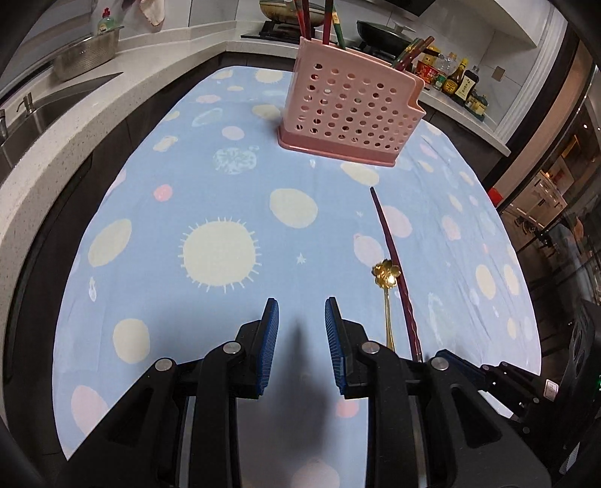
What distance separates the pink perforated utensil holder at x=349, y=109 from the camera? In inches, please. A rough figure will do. About 9 inches.
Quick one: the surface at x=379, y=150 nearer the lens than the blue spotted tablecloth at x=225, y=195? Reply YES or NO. NO.
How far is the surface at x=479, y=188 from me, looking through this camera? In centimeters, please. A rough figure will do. About 41 centimeters.
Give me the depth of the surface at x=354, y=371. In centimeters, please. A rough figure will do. About 7 centimeters.
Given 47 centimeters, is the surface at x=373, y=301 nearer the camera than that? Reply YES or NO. YES.
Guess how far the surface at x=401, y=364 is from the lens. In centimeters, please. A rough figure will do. About 7 centimeters.
